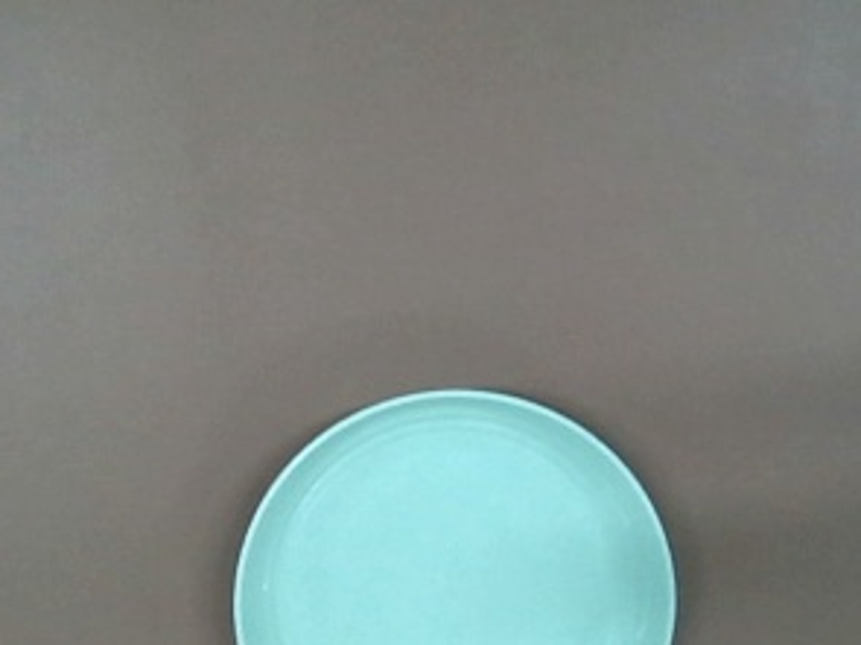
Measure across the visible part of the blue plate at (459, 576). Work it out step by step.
Real size ≈ 19.7 cm
Edge pixels: (237, 604), (672, 604)
Size in the image = 672 - 237 = 435 px
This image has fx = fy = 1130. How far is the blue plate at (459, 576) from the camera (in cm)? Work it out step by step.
Distance from the camera = focal length × real size / size in the image = 1130 × 19.7 / 435 = 51.2 cm
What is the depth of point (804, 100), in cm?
50.9
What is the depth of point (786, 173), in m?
0.512
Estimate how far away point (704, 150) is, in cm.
51.1
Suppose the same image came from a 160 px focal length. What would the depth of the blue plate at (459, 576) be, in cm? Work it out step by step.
Distance from the camera = focal length × real size / size in the image = 160 × 19.7 / 435 = 7.2 cm
